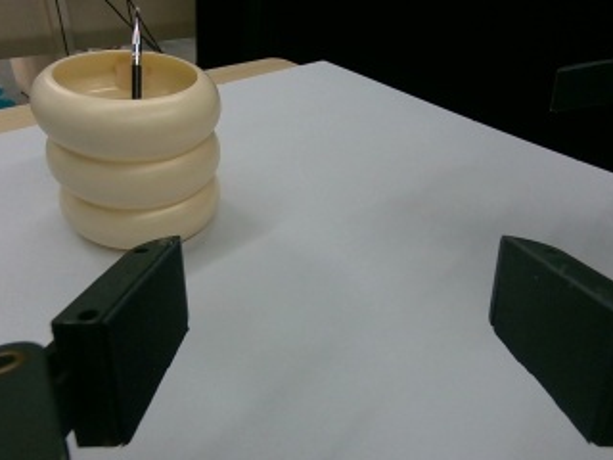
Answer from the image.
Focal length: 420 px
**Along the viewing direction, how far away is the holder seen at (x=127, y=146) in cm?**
about 21.5 centimeters

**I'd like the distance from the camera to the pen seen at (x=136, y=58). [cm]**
about 26.5 centimeters

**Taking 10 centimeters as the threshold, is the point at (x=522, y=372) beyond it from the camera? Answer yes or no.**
yes

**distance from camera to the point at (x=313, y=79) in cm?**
about 56.4 centimeters

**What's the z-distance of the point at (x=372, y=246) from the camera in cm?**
about 30.5 centimeters

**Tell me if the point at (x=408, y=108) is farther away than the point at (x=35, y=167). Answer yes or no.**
yes

